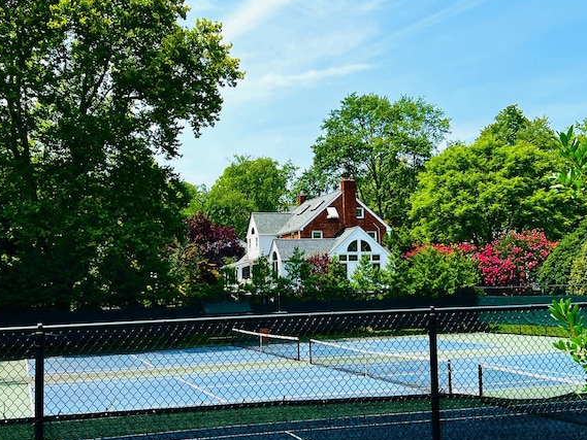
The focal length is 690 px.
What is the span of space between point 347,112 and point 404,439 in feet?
212

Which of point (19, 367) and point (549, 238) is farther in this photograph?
point (549, 238)

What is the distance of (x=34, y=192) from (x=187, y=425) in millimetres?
21449

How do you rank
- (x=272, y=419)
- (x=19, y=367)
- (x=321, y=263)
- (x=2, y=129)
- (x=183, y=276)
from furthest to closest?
(x=321, y=263) > (x=183, y=276) > (x=2, y=129) > (x=19, y=367) > (x=272, y=419)

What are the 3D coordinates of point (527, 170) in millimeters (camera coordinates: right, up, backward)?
(18187, 3845, -54060)

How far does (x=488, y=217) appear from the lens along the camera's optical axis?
53971 mm

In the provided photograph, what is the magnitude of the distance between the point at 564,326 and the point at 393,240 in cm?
6116

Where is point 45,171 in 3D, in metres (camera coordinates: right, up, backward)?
(-11.15, 2.18, -31.04)

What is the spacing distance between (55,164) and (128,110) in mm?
4557

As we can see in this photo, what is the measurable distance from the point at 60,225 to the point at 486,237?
35348 mm

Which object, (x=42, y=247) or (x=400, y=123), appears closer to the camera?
(x=42, y=247)

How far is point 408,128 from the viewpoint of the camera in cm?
7340

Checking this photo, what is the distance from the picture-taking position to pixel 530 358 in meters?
25.9

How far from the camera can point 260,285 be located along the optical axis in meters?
34.8

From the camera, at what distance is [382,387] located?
17.4m

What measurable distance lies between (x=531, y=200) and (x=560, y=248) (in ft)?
35.0

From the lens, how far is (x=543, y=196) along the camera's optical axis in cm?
5262

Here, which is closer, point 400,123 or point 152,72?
point 152,72

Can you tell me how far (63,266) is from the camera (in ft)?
101

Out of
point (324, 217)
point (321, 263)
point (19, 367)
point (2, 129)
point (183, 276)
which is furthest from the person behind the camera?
point (324, 217)

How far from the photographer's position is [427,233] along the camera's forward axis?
56.9 m

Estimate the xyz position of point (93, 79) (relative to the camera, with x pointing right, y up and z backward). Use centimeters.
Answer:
(-928, 650, -3199)

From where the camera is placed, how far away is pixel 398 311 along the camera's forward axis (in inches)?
231
